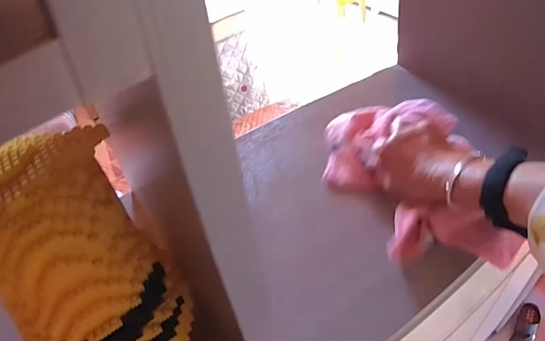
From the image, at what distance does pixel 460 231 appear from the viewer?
1.317 ft

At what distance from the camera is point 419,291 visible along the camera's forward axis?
37.1 cm

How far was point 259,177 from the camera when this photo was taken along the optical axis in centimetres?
52.2

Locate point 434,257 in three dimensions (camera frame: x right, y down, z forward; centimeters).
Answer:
(16.6, 8.7, 39.1)

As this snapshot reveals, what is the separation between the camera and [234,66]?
215.1 cm

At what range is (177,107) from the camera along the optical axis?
101mm

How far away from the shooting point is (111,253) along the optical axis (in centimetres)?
26.1

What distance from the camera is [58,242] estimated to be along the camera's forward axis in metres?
0.228

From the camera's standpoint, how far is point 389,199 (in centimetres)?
45.9

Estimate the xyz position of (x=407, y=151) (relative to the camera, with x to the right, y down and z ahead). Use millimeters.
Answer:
(143, -20, 420)

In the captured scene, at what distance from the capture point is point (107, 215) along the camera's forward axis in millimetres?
261
